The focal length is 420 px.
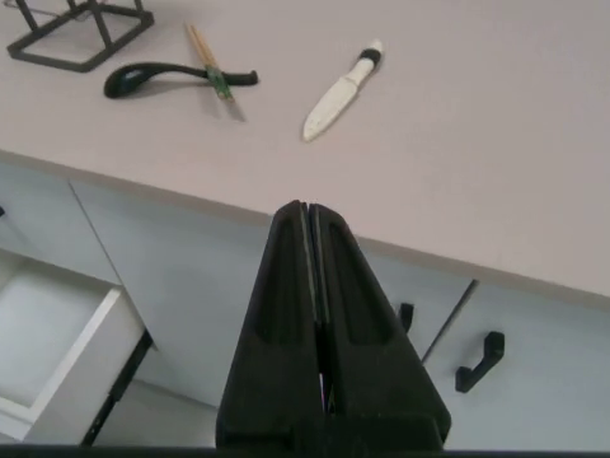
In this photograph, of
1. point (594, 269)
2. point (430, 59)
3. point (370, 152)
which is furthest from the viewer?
point (430, 59)

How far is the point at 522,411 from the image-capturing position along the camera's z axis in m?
0.54

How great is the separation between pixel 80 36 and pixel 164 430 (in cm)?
84.1

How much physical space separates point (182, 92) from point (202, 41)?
0.396ft

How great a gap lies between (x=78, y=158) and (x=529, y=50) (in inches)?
22.83

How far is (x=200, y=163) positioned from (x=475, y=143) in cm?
28.3

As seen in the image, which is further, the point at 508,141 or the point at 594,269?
the point at 508,141

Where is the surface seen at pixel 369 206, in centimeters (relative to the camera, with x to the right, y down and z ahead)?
(5.5, -2.0, 36.8)

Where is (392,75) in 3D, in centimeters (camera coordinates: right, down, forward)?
(11.0, -19.6, 54.1)

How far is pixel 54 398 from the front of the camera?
0.52 m

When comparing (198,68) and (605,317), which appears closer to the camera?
(605,317)

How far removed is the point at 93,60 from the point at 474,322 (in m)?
0.52

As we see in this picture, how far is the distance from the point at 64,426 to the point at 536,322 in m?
0.60

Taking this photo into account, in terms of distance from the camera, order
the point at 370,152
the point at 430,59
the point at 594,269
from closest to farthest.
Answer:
the point at 594,269 < the point at 370,152 < the point at 430,59

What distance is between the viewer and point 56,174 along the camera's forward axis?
0.38 m

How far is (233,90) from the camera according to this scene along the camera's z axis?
48.5cm

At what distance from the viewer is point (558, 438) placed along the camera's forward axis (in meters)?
0.56

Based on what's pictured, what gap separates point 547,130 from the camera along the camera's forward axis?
0.46m

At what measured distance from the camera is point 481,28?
2.060 ft

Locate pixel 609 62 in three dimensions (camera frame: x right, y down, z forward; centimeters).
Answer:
(38.7, -21.2, 55.9)

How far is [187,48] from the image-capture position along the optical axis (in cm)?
54.9

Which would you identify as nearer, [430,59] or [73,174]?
[73,174]

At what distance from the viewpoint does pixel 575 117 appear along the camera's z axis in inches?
18.80
